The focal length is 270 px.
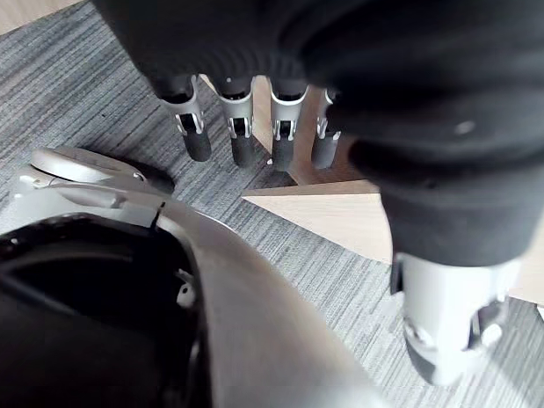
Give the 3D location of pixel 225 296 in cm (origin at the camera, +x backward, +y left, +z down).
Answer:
(-7.5, 1.3, 2.6)

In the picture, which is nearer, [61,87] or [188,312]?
[188,312]

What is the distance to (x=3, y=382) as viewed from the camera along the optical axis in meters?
0.044

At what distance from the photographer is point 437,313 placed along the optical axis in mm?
110

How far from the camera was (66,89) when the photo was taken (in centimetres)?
50.6

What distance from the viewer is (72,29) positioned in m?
0.506

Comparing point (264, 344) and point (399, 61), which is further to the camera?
point (264, 344)

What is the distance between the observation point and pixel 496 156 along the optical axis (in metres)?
0.049

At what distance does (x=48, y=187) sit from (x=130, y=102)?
18.39 inches

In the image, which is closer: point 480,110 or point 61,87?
point 480,110

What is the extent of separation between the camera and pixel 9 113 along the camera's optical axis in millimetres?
473

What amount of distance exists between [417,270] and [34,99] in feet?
2.130

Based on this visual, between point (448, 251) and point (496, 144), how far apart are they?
4.8cm

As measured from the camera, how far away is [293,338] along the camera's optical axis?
75 millimetres

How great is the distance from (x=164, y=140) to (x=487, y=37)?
0.608 m

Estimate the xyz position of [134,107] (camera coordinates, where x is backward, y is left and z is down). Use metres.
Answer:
(-0.553, 0.276, -0.194)

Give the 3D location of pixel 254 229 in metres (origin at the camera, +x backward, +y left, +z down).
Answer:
(-0.669, 0.043, 0.063)

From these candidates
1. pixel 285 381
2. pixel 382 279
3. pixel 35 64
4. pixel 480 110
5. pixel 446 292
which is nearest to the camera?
pixel 480 110

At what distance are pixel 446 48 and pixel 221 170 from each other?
61.0cm

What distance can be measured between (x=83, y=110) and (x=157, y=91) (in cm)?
53.0

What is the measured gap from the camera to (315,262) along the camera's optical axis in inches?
29.38

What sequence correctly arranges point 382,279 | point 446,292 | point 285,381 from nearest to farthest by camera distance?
point 285,381
point 446,292
point 382,279

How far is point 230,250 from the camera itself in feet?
0.320
